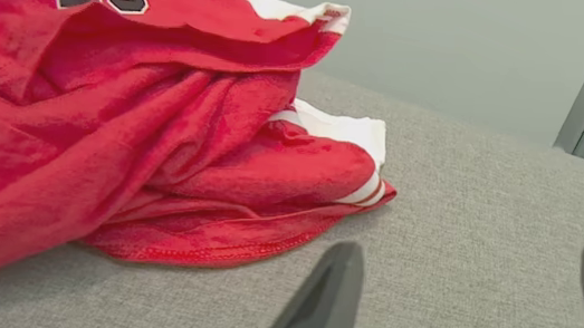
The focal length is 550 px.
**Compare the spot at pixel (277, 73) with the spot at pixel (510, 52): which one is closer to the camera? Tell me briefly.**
Looks like the spot at pixel (277, 73).

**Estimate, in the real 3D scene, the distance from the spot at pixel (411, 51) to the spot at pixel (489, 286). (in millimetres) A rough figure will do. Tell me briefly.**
roughly 514mm

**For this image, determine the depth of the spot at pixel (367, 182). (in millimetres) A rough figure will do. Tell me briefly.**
Roughly 270mm from the viewpoint.

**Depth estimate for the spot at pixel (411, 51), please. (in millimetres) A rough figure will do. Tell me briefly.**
Looks like 728mm.

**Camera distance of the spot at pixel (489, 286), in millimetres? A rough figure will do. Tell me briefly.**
Estimated at 263mm.

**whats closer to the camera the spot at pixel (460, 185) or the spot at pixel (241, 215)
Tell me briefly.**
The spot at pixel (241, 215) is closer.

